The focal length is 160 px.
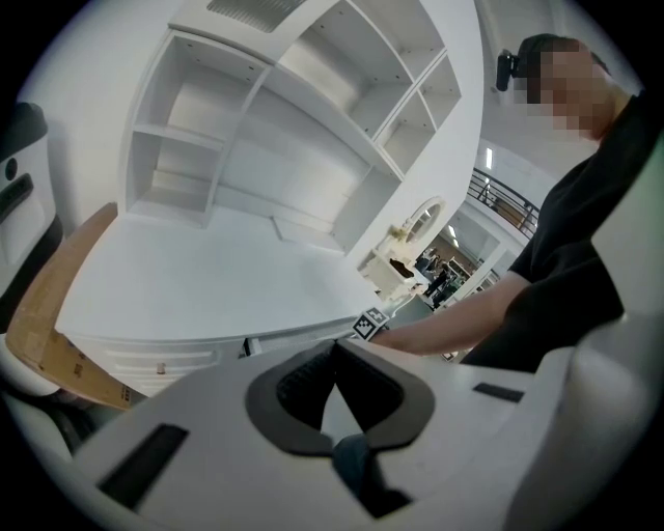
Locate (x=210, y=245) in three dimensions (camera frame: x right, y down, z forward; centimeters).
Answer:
(-35.5, -5.8, 38.7)

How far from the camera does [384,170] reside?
705mm

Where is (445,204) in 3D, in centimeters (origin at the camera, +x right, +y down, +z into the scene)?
(126.5, -67.5, 146.3)

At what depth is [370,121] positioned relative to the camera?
1.530ft

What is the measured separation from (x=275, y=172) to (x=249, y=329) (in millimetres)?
634

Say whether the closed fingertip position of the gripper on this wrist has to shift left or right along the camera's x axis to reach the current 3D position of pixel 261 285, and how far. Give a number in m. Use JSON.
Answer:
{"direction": "left", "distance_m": 0.197}

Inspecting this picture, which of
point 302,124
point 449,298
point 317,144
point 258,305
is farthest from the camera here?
point 449,298

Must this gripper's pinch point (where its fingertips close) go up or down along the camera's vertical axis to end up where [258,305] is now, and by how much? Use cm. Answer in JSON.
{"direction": "down", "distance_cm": 4.3}

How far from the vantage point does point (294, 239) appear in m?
0.682

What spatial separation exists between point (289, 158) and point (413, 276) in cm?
143.2

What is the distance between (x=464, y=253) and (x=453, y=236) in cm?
67.6

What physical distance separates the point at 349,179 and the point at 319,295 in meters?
0.667

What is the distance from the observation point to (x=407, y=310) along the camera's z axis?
2.819 metres

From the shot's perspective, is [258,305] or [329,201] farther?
[329,201]

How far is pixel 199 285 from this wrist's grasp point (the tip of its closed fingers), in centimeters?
35.0

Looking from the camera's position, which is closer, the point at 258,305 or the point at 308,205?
the point at 258,305

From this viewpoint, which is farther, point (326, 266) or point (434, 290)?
point (434, 290)

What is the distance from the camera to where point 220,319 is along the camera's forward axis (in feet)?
0.870

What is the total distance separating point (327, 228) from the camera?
0.970m

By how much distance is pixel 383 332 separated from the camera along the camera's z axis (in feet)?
1.301

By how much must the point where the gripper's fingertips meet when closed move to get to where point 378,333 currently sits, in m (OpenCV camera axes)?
(0.117, 0.133, 0.288)

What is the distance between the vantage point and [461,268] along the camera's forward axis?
4.353m

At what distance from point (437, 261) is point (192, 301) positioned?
610.8 cm

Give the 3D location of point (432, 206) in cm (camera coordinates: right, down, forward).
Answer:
(116.3, -68.0, 158.5)

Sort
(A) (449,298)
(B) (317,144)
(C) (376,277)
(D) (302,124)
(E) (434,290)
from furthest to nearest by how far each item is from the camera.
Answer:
(E) (434,290), (A) (449,298), (C) (376,277), (B) (317,144), (D) (302,124)

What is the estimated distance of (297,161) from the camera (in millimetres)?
618

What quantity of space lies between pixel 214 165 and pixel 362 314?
750mm
